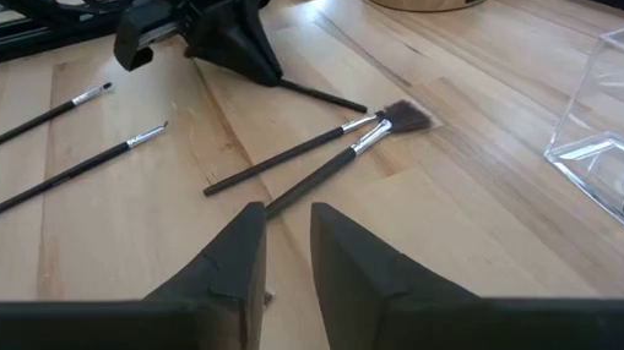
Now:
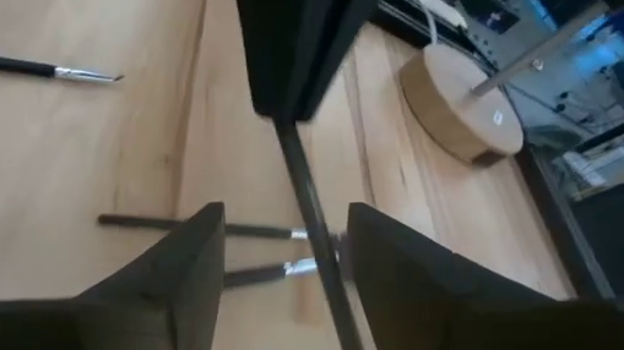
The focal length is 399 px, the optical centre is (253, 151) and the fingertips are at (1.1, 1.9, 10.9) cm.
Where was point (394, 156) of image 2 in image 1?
[397, 42]
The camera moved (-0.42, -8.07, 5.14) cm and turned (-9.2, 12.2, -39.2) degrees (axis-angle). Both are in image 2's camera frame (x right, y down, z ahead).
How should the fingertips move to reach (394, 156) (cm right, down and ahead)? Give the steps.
Same point in image 1: (397, 42)
Lens distortion: small
With the camera's turn undone = (397, 42) rotated by (9.2, -12.2, 39.2) degrees = (371, 72)
Disparity in y = 72 - 156 = -84 px
Pixels from centre = 72 - 151 = -79 px
Depth = (focal length × move down - pixels from centre × move ahead) / disparity = (399 × (-8.07) - (-79) × 5.14) / (-84) = (-3219.93 - (-406.06)) / (-84) = -2813.87 / (-84) = 33.5 cm
Right of the camera = (x - centre x) × depth / focal length = (394 - 253) × 33.5 / 399 = 11.8 cm
Down from the camera = (y - centre y) × depth / focal length = (156 - 151) × 33.5 / 399 = 0.4 cm
Offset = (right, down, depth) - fingertips = (11.8, 0.4, 33.5) - (1.1, 1.9, 10.9) = (10.7, -1.5, 22.6) cm
Would closing now pinch that exact spot? no
